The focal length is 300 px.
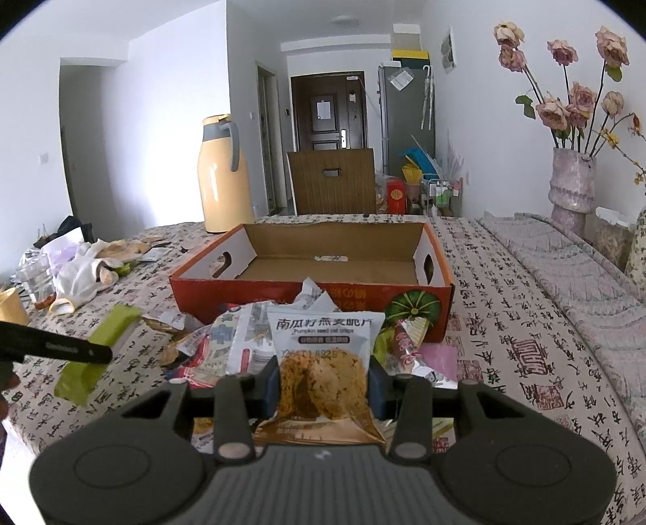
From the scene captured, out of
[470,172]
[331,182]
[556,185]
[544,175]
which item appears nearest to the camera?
[556,185]

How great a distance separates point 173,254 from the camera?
62.3 cm

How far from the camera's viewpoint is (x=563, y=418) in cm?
18.9

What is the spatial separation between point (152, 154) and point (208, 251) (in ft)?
10.590

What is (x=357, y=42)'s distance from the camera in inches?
132.07

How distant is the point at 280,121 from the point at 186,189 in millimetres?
1879

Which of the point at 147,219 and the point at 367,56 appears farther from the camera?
the point at 367,56

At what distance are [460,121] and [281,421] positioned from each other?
2351 mm

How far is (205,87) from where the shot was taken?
7.608 ft

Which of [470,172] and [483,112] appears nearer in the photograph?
[483,112]

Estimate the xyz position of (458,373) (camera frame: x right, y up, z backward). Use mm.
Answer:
(132, -80, -267)

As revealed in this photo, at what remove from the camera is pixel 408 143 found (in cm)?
281.3

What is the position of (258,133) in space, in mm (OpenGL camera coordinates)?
(-793, 1901, -3206)

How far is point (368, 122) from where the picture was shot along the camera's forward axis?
425.4 cm

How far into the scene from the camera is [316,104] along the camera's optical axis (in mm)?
4236

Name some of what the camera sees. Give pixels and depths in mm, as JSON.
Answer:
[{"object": "cardboard tray", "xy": [269, 290], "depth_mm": 315}, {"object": "oat crisp packet", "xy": [323, 364], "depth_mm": 128}]

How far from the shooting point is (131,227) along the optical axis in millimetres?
3187

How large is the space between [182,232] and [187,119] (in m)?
2.539
